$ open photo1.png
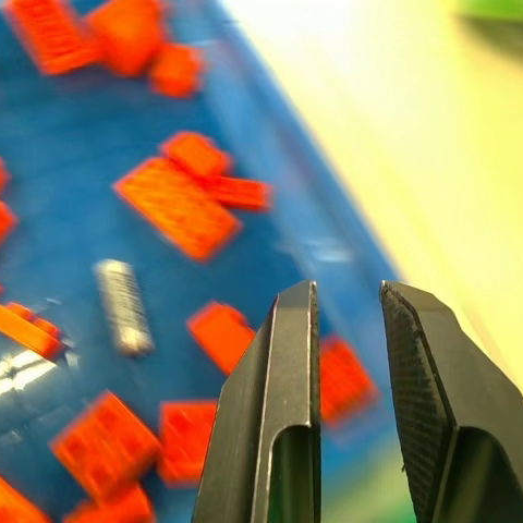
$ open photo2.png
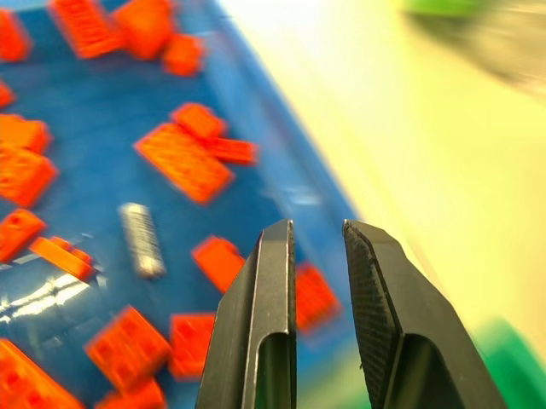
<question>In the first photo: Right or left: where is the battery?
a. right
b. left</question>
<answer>b</answer>
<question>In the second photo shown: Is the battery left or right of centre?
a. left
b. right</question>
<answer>a</answer>
